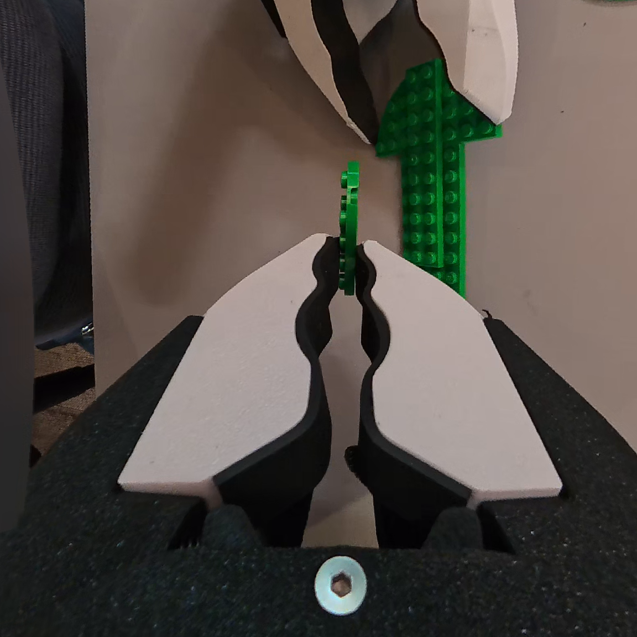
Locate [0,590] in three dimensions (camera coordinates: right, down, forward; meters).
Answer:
(-0.037, 0.031, 0.058)

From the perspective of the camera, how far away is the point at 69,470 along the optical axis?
0.070m

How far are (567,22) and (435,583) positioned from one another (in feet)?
0.654

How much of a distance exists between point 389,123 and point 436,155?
0.030 metres

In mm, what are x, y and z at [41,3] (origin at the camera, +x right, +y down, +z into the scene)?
(-172, -200, 273)

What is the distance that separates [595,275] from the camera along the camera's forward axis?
16.8 centimetres

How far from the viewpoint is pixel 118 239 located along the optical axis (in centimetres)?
28.9

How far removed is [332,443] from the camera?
0.234 m

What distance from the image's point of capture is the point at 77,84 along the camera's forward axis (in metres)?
0.305

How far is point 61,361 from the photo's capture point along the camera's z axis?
1417 millimetres

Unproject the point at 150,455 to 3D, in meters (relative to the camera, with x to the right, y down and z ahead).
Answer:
(-0.025, 0.020, 0.071)

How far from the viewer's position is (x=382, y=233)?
20.6cm

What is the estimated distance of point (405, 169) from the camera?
0.185 m

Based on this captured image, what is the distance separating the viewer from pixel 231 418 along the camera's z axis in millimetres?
76
